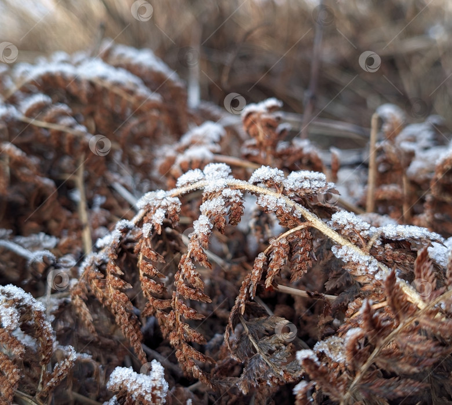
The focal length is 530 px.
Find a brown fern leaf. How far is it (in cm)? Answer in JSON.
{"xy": [115, 287], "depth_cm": 23.9}
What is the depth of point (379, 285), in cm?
21.6
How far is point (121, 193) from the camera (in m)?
0.350
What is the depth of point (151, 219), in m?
0.245
